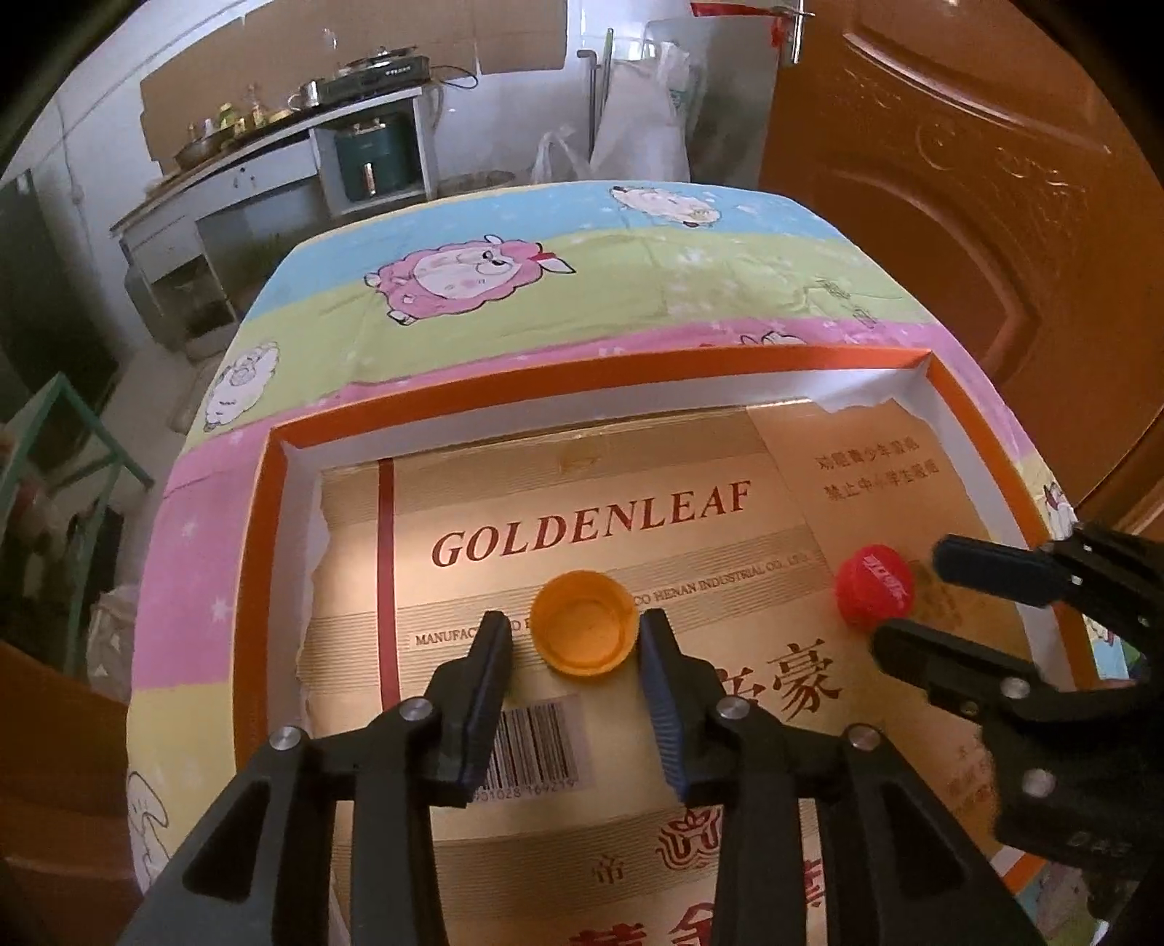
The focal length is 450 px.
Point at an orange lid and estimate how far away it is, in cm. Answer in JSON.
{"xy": [583, 618], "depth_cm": 12.3}
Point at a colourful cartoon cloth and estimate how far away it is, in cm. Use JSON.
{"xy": [499, 280], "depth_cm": 23.7}
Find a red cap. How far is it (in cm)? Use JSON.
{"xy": [874, 583], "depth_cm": 11.9}
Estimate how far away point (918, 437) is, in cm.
16.8
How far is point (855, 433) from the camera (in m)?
0.17
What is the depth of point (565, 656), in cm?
11.8
